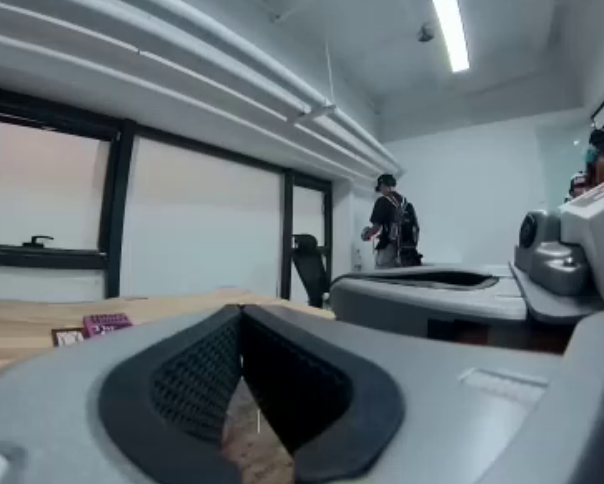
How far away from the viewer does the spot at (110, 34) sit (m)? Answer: 0.65 m
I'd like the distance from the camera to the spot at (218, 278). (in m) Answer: 2.02 m
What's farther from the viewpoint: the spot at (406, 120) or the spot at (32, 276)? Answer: the spot at (406, 120)
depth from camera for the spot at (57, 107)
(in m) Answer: 0.84 m
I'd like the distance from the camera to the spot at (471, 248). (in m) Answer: 3.35 m
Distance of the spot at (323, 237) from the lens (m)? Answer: 3.36 m
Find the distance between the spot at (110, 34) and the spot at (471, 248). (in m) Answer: 4.29 m
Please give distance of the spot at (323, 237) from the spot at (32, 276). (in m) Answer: 3.01 m
